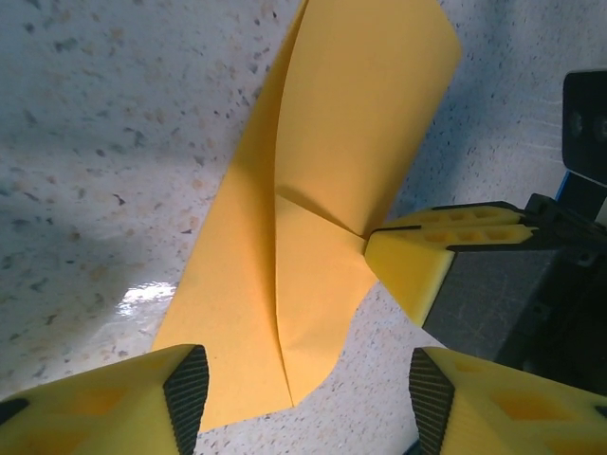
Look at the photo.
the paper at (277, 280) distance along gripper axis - 5 centimeters
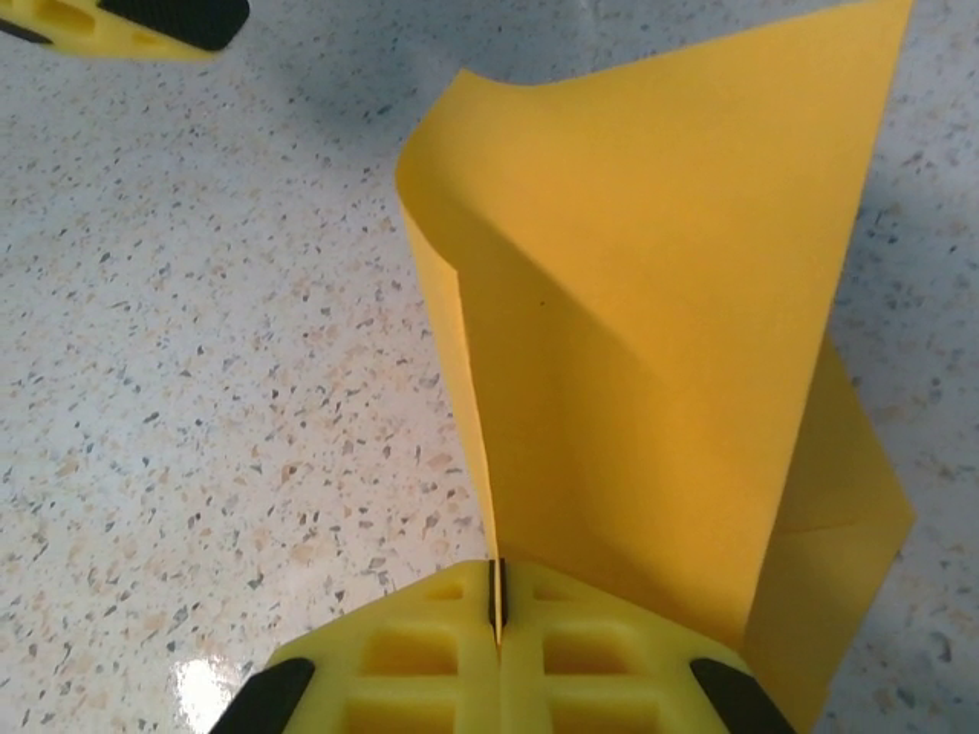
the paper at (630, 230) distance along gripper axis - 5 centimeters
